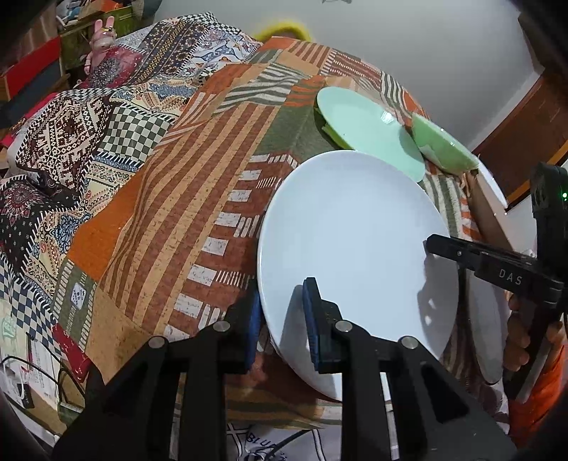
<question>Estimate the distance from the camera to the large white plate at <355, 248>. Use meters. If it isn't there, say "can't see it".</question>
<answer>0.149 m</answer>
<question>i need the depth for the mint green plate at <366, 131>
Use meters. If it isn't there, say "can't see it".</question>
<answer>0.267 m</answer>
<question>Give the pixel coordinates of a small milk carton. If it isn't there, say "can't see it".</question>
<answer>can't see it</answer>
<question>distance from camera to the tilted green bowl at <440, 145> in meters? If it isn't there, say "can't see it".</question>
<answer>0.238 m</answer>
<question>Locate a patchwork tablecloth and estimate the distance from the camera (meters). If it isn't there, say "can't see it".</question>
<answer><199, 199>, 0.177 m</answer>
